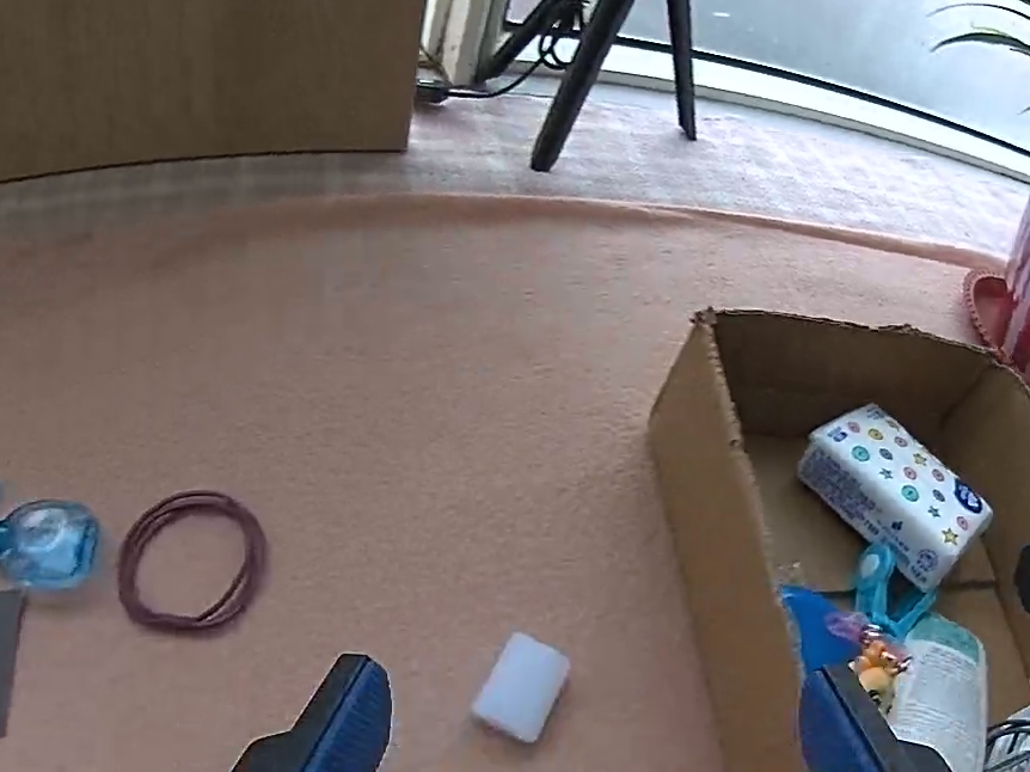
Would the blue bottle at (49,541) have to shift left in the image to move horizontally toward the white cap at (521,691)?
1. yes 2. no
2. no
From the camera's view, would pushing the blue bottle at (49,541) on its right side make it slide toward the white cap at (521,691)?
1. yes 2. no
2. no
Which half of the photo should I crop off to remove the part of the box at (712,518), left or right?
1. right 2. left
1. right
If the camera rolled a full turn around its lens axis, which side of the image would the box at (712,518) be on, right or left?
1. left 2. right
2. right
